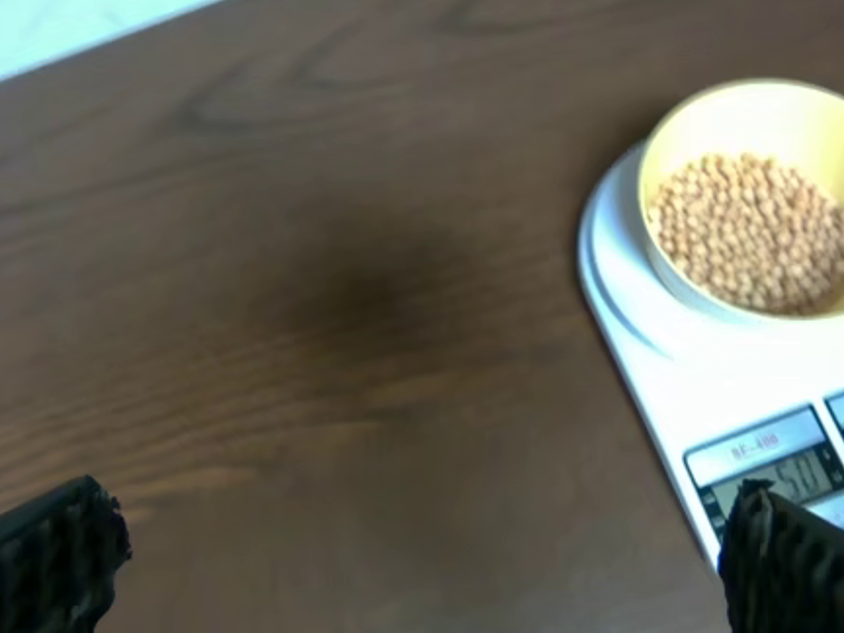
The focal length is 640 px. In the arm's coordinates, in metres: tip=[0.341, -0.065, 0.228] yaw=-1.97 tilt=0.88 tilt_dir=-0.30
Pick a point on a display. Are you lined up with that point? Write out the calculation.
Display: pixel (800, 479)
Where the gripper would land if it went straight down: (482, 565)
Error right in the picture ~ 0.148 m
Error up in the picture ~ 0.036 m
Picture right, in the arm's axes = (cos(yaw), sin(yaw)) = (cos(-1.97), sin(-1.97)) = (-0.389, -0.921)
Picture up, in the arm's axes = (-sin(yaw), cos(yaw)) = (0.921, -0.389)
Move = error right * picture right + error up * picture up = 0.148 * (-0.389, -0.921) + 0.036 * (0.921, -0.389) = (-0.024, -0.150) m
New position = tip + move = (0.341, -0.065) + (-0.024, -0.150) = (0.317, -0.215) m
Distance to move = sqrt((-0.024)**2 + (-0.150)**2) = 0.152 m
Lined up (within 0.02 m)? 0.152 >= 0.02, so no
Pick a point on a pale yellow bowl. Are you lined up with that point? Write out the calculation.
Pale yellow bowl: pixel (764, 116)
Where the gripper would land if it went straight down: (482, 565)
Error right in the picture ~ 0.145 m
Error up in the picture ~ 0.200 m
Picture right, in the arm's axes = (cos(yaw), sin(yaw)) = (cos(-1.97), sin(-1.97)) = (-0.389, -0.921)
Picture up, in the arm's axes = (-sin(yaw), cos(yaw)) = (0.921, -0.389)
Move = error right * picture right + error up * picture up = 0.145 * (-0.389, -0.921) + 0.200 * (0.921, -0.389) = (0.128, -0.211) m
New position = tip + move = (0.341, -0.065) + (0.128, -0.211) = (0.469, -0.276) m
Distance to move = sqrt(0.128**2 + (-0.211)**2) = 0.247 m
Lined up (within 0.02 m)? 0.247 >= 0.02, so no
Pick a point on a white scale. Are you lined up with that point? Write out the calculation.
White scale: pixel (839, 407)
Where the gripper would land if it went straight down: (482, 565)
Error right in the picture ~ 0.170 m
Error up in the picture ~ 0.068 m
Picture right, in the arm's axes = (cos(yaw), sin(yaw)) = (cos(-1.97), sin(-1.97)) = (-0.389, -0.921)
Picture up, in the arm's axes = (-sin(yaw), cos(yaw)) = (0.921, -0.389)
Move = error right * picture right + error up * picture up = 0.170 * (-0.389, -0.921) + 0.068 * (0.921, -0.389) = (-0.004, -0.183) m
New position = tip + move = (0.341, -0.065) + (-0.004, -0.183) = (0.337, -0.248) m
Distance to move = sqrt((-0.004)**2 + (-0.183)**2) = 0.183 m
Lined up (within 0.02 m)? 0.183 >= 0.02, so no
